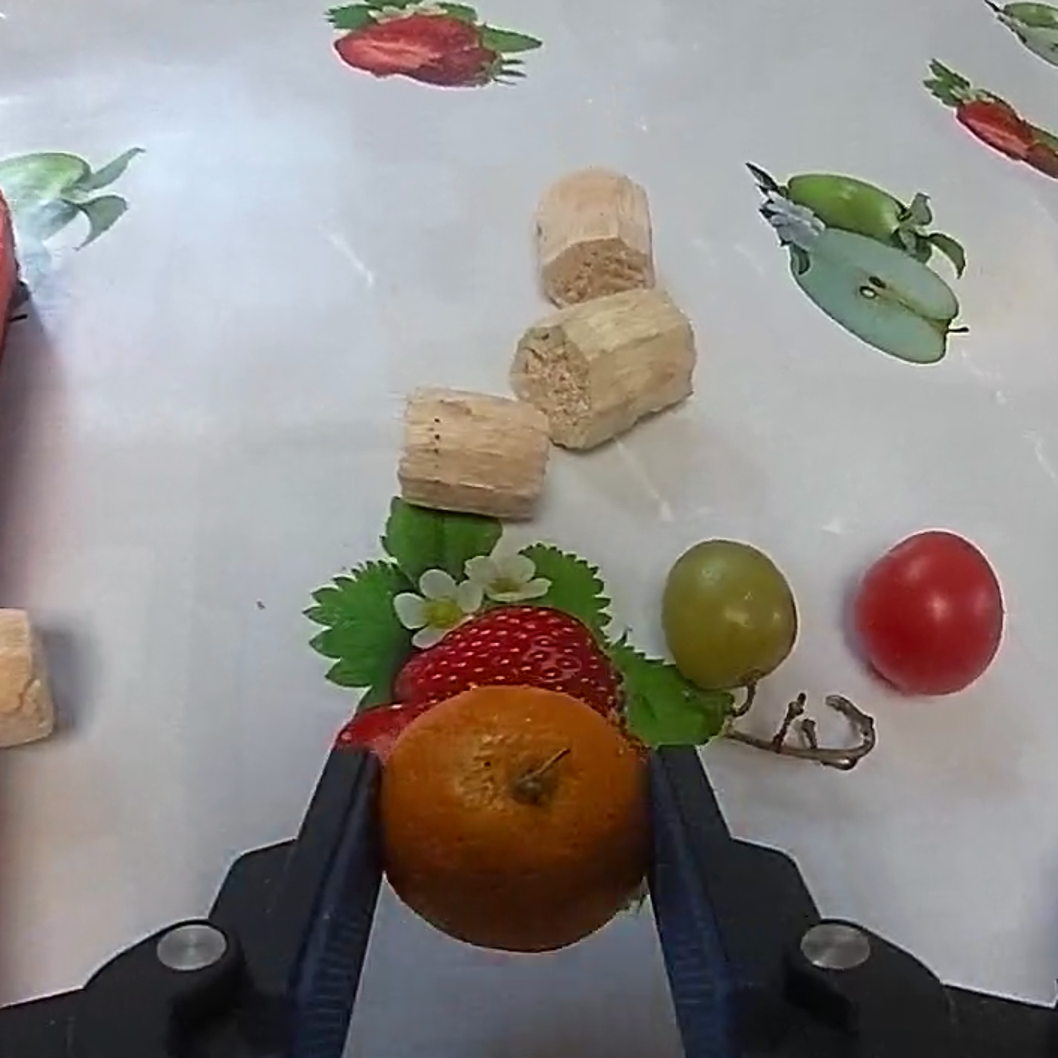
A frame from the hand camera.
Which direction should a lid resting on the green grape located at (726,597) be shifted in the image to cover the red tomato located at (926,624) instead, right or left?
Right.
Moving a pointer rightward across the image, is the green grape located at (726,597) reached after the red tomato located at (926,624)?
No.
